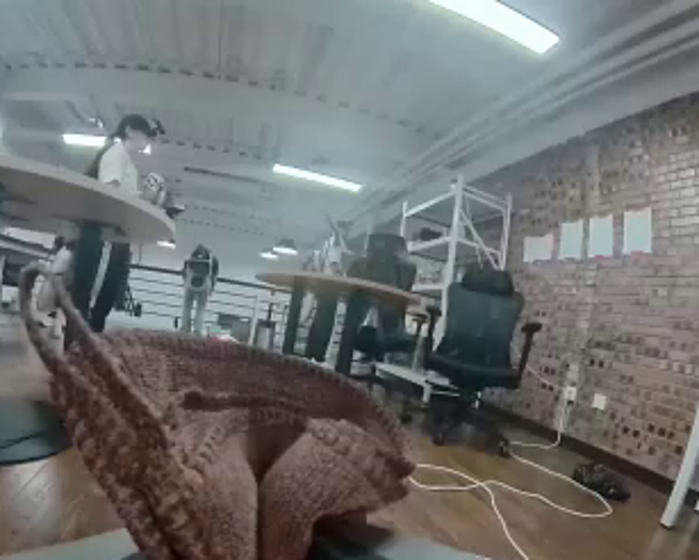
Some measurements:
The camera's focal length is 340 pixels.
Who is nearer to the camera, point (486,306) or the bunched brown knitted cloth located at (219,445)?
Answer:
the bunched brown knitted cloth located at (219,445)
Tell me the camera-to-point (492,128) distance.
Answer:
about 10.0 feet
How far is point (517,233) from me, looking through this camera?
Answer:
about 9.9 feet
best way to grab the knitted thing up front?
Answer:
pinch a raised fold and lift gently
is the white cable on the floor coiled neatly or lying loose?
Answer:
lying loose in loops
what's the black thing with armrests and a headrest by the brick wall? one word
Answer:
Chair
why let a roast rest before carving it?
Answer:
Resting helps the meat hold on to its juices when you cut it.
